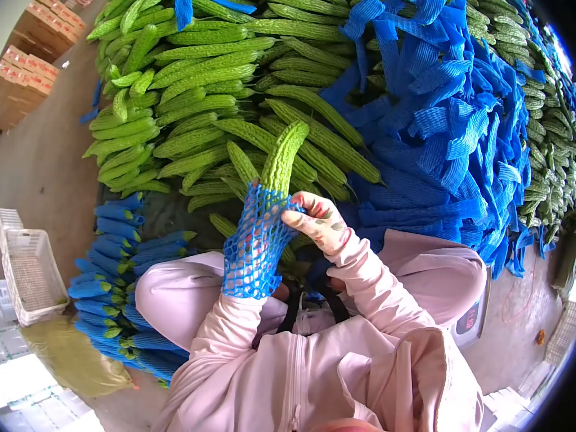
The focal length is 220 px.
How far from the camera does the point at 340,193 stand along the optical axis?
1.979 feet

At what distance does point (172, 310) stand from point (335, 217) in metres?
0.309

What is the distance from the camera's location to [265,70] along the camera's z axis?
606 millimetres

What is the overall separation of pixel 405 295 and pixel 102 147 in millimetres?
961

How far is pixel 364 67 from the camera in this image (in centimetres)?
51.0

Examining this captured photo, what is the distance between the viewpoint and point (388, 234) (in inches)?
20.27

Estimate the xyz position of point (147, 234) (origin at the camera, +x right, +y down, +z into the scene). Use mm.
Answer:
(-556, 77, 753)

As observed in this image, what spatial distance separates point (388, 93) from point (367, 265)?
0.448 meters

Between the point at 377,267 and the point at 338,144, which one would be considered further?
the point at 338,144

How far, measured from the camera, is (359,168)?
52.2 cm

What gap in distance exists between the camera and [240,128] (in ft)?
1.752

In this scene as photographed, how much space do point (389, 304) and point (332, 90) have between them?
558 millimetres

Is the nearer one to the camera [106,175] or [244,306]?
[244,306]

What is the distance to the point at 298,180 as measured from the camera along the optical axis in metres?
0.574

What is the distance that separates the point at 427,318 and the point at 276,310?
312 mm

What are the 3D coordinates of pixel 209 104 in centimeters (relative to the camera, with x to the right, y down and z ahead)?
(-21.2, -30.9, 52.9)

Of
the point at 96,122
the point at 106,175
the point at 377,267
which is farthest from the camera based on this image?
the point at 106,175

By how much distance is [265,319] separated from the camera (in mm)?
441

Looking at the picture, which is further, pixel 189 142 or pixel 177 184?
pixel 177 184

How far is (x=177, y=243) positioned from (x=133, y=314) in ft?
0.962

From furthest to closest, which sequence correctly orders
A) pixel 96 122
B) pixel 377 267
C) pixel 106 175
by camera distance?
1. pixel 106 175
2. pixel 96 122
3. pixel 377 267

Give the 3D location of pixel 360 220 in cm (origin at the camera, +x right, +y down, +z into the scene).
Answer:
(21.1, 1.4, 61.5)

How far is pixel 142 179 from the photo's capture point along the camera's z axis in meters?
0.687
